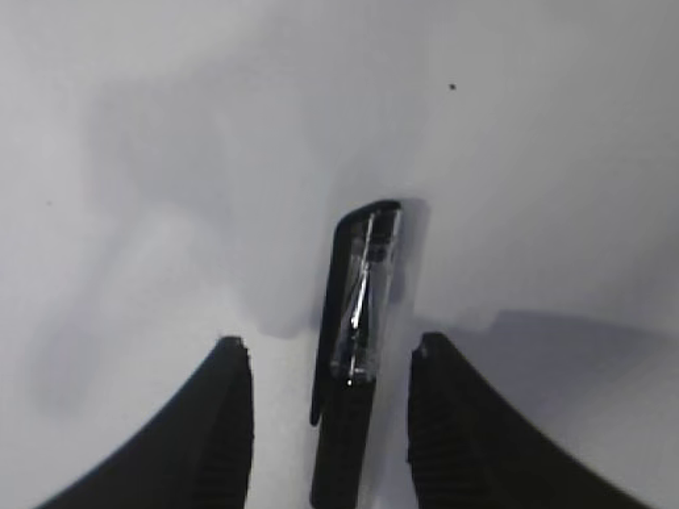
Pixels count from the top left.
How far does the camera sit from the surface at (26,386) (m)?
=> Approx. 0.154 metres
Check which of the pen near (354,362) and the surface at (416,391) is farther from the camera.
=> The pen near (354,362)
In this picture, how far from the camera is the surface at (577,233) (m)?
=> Approx. 0.137 metres
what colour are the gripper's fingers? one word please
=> black
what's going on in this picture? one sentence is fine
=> a gripper with two open fingers is positioned over a dark pen with a clear section, lying on a pale surface with some soft shadows.
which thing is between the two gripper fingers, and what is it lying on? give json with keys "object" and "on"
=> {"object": "pen", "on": "white surface"}
